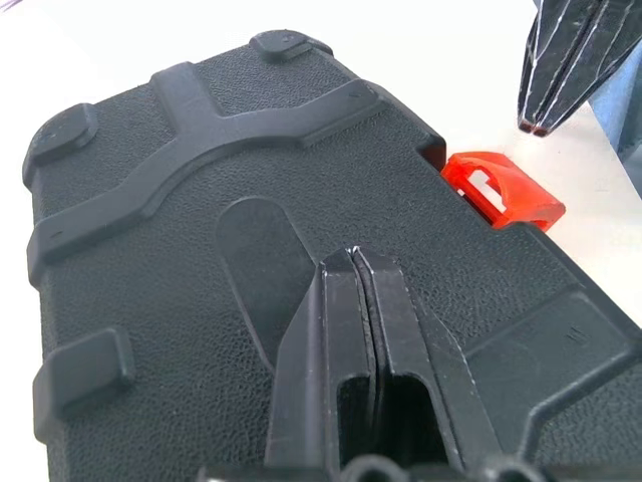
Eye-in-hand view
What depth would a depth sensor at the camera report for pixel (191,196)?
About 126 mm
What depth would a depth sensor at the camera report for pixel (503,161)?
About 118 mm
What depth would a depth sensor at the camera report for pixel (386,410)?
About 61 mm
